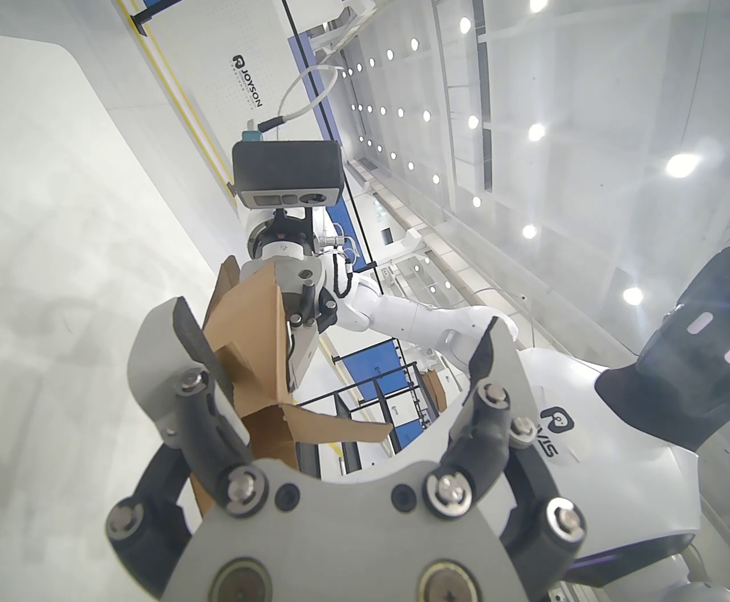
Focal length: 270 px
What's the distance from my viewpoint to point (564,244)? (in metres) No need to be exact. approximately 3.8 m
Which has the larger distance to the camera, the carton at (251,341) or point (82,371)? point (82,371)
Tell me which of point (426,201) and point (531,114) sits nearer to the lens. point (531,114)
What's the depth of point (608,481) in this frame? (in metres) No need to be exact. approximately 0.3 m
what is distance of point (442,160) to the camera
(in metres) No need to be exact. approximately 5.3 m
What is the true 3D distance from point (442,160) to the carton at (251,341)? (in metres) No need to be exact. approximately 6.2 m
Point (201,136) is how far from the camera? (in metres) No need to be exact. approximately 2.4 m
